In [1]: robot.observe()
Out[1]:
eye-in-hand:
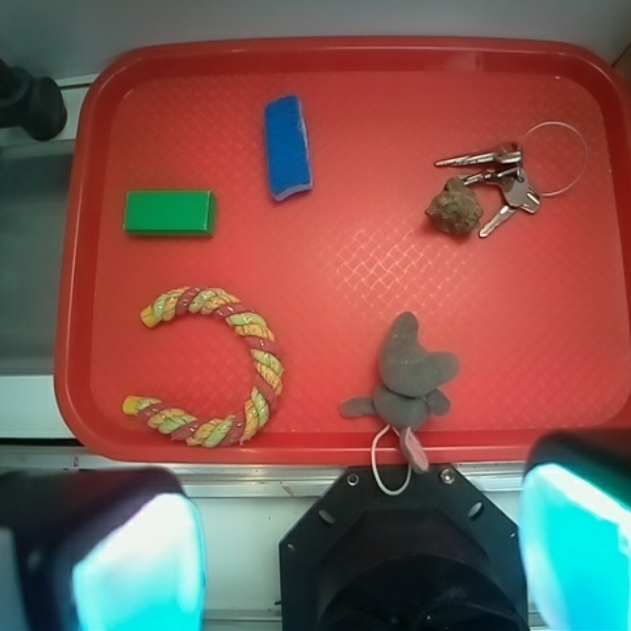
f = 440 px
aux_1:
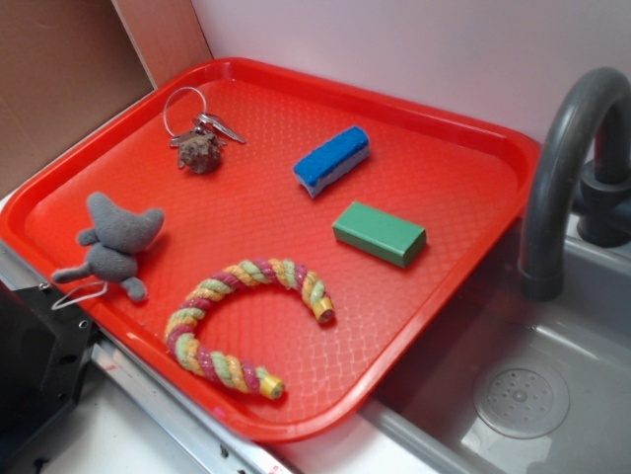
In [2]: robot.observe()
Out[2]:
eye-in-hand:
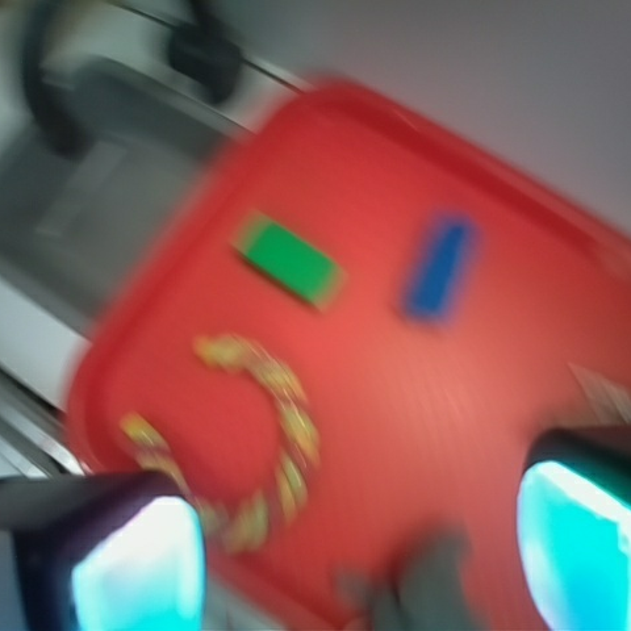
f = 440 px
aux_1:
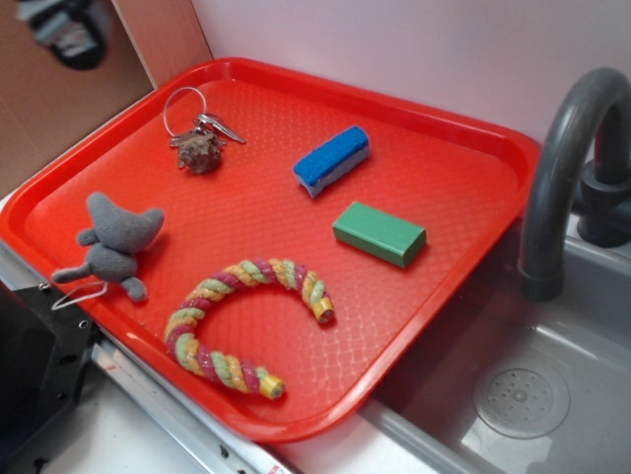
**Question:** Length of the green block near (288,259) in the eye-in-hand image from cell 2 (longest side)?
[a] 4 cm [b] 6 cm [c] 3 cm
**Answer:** b

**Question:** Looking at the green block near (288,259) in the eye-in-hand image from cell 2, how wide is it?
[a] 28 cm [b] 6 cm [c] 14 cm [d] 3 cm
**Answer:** d

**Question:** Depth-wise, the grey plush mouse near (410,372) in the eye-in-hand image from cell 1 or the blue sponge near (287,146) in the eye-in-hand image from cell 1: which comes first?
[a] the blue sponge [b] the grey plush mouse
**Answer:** b

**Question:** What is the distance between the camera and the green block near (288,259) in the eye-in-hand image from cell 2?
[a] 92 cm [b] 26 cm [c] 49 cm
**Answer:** b

